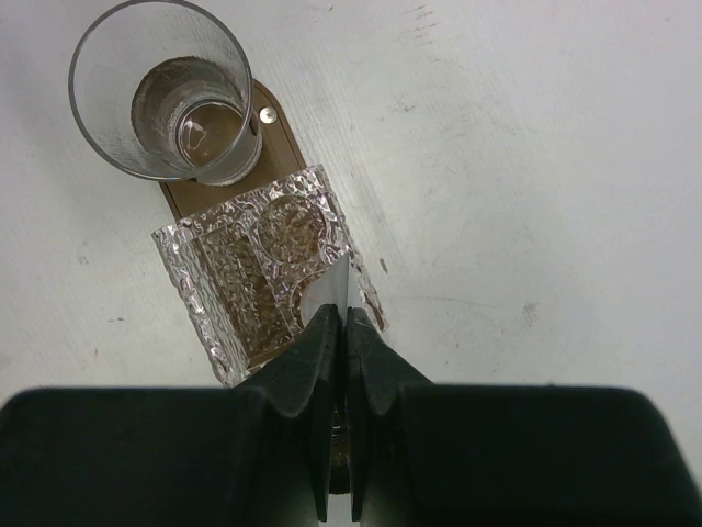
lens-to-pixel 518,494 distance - 2.9 cm
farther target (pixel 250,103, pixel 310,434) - pixel 250,103
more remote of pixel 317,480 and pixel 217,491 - pixel 317,480
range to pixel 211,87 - 26.8 cm
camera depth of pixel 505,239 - 35.2 cm
